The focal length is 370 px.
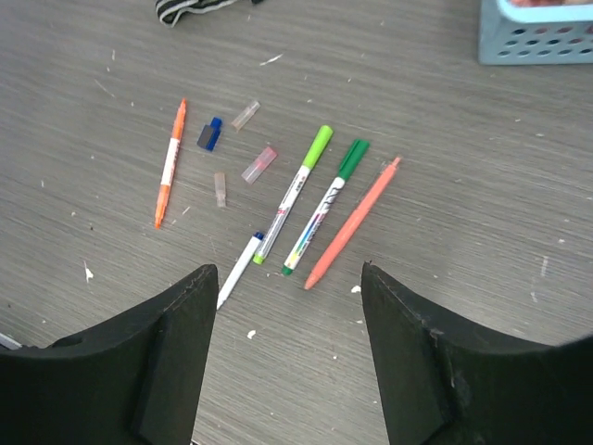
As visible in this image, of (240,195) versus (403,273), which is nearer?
(403,273)

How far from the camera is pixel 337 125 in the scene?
344mm

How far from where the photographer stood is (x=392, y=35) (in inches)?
13.50

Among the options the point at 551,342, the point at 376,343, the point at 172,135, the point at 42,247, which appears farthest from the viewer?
the point at 42,247

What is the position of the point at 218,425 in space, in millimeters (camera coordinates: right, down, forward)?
(-68, 185, 337)

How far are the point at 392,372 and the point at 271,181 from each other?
0.877 feet

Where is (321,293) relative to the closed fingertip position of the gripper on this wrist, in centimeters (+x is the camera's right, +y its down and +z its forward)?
(2.9, 4.2, 18.1)

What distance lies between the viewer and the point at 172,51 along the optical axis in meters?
0.391

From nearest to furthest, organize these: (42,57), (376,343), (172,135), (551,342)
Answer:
(376,343) → (551,342) → (172,135) → (42,57)

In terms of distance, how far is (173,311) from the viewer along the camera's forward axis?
0.316 ft

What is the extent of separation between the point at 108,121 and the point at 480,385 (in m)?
0.437

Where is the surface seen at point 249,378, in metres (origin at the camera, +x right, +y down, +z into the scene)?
(-0.039, 0.140, 0.335)

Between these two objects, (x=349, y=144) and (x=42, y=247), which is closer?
(x=349, y=144)

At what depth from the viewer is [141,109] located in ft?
1.284

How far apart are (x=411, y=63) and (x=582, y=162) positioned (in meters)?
0.167

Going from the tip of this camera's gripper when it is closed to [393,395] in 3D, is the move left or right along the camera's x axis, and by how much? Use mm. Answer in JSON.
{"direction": "right", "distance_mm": 31}

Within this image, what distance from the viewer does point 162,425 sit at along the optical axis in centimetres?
8.8

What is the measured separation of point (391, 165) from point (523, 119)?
119 mm

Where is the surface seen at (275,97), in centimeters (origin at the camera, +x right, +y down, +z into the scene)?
(-1.6, -12.8, 36.0)

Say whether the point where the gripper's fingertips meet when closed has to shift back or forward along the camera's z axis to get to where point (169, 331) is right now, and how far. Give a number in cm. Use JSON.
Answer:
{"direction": "back", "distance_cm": 5.8}

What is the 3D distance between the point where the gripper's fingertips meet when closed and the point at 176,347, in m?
0.061

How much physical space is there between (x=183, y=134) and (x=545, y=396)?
38.0 centimetres

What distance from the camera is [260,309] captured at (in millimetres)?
340

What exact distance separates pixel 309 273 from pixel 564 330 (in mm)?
210

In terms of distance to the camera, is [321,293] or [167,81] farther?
[167,81]

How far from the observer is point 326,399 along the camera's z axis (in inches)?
12.57

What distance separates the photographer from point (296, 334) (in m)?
0.331
